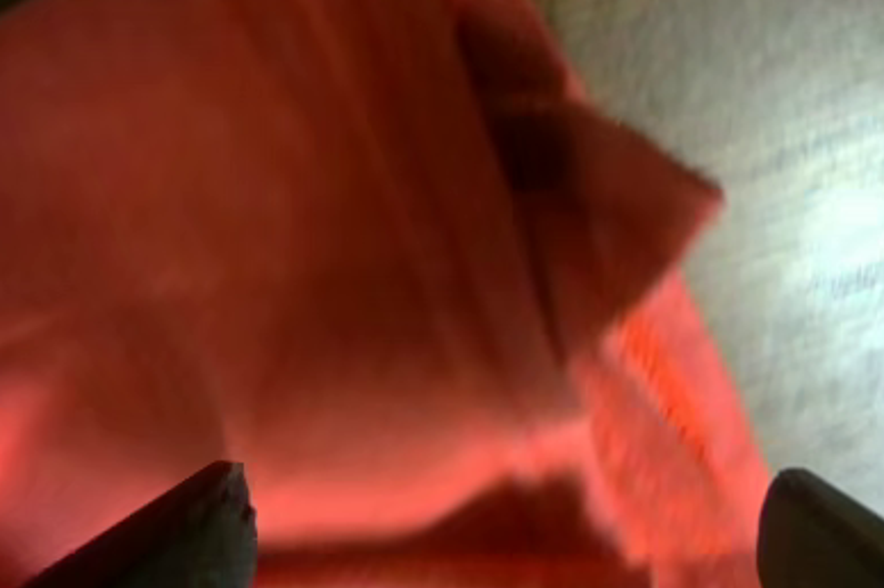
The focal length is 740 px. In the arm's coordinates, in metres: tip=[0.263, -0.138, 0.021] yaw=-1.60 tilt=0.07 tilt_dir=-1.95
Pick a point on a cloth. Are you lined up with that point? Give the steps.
Cloth: at (247, 219)
Where the gripper would land: (497, 403)
Error right in the picture: about -0.034 m
Error up in the picture: about 0.029 m
Picture right, in the arm's axes = (cos(yaw), sin(yaw)) = (cos(-1.60), sin(-1.60)) = (-0.029, -1.000)
Picture up, in the arm's axes = (-sin(yaw), cos(yaw)) = (1.000, -0.029)
Move = error right * picture right + error up * picture up = -0.034 * (-0.029, -1.000) + 0.029 * (1.000, -0.029) = (0.030, 0.033) m
Target = tip + move = (0.263, -0.138) + (0.030, 0.033) = (0.293, -0.105) m
Distance to move = sqrt(0.030^2 + 0.033^2) = 0.045 m
Lined up (within 0.02 m)? 0.045 >= 0.02, so no
